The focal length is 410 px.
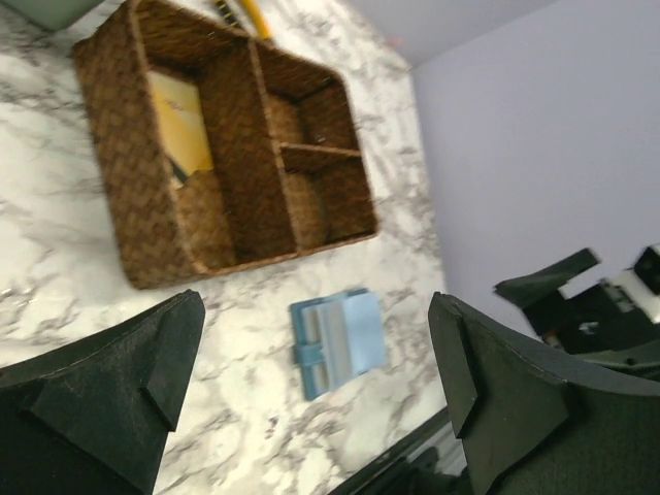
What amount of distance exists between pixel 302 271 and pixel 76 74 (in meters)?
0.273

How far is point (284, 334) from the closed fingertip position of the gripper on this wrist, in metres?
0.279

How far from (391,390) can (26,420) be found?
1.802 ft

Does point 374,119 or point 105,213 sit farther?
point 374,119

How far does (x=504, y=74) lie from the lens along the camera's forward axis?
0.812 m

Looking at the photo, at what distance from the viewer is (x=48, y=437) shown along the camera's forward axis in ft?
0.236

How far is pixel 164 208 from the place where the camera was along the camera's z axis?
253 mm

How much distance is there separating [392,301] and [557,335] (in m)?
0.238

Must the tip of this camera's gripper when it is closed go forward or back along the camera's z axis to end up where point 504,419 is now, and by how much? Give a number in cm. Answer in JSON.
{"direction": "back", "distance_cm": 5.8}

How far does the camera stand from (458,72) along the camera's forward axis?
86.5 centimetres

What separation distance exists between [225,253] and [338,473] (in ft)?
0.910

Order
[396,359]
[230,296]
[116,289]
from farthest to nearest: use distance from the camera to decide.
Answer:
1. [396,359]
2. [230,296]
3. [116,289]

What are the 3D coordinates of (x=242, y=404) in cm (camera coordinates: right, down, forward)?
(-8.0, 13.5, 35.8)

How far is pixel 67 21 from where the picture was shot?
0.872ft

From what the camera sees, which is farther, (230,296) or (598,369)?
(230,296)

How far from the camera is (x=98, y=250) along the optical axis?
28.1cm

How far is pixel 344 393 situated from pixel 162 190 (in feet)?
1.089

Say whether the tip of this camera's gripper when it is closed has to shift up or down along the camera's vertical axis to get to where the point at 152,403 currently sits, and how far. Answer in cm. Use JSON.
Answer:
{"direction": "down", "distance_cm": 2.3}

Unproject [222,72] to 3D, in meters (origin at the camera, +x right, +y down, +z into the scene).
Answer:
(-0.098, -0.159, 0.355)

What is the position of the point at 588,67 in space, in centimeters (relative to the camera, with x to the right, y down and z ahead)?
(46.6, -33.8, 73.0)

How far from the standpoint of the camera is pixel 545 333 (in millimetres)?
452

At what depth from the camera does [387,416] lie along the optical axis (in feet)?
1.803

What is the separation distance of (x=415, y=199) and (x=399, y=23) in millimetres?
343

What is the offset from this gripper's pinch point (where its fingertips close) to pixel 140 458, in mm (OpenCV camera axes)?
(-44, 35, -44)

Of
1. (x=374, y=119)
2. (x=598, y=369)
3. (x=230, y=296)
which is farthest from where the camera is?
(x=374, y=119)

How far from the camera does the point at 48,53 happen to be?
27.8cm
